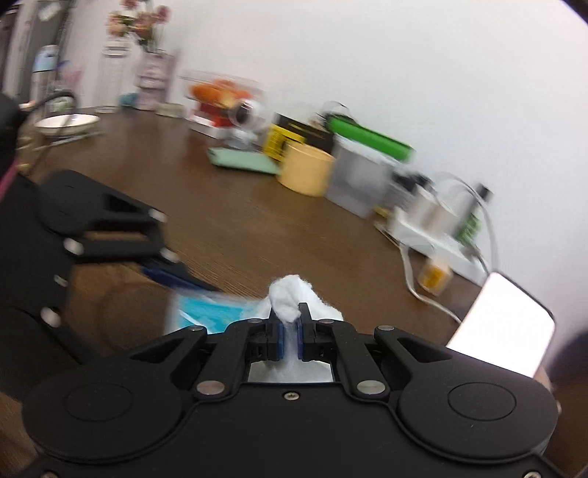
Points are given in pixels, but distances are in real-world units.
**Question:** How far is point (394, 427) from point (183, 365)? Roughly is fine. Don't use digits.
**Answer:** Five centimetres.

**Question:** Checking: how far is point (426, 459) from my camera right now? Roughly is fine. Don't use digits.
**Answer:** Three centimetres.

**Question:** Where along the depth axis is point (386, 61), counting from the camera? Roughly is fine. Don't use digits.
**Answer:** Fifty-four centimetres.

**Question:** Which is the far one, point (328, 335) or point (271, 146)?
**Answer:** Point (271, 146).

**Question:** Quick one: depth of point (183, 365)? Roughly is fine. Don't use digits.
**Answer:** Seven centimetres.

**Question:** Which one's further back, point (352, 51) or point (394, 427)?
**Answer:** Point (352, 51).

